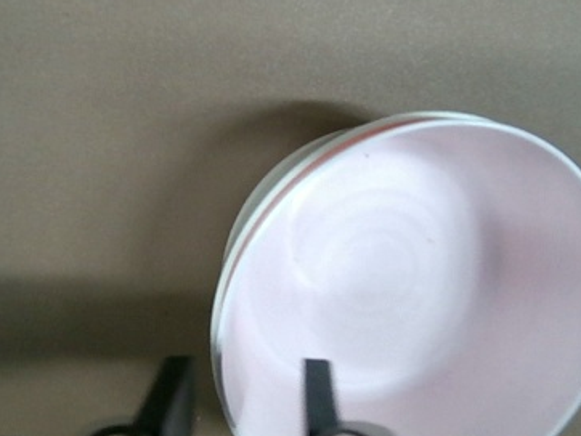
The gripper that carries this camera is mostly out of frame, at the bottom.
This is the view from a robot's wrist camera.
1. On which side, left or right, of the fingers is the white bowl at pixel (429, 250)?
right
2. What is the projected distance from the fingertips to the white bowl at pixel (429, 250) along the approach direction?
0.036 m
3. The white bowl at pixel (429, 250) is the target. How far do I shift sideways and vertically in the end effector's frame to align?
0.055 m right, 0.038 m up
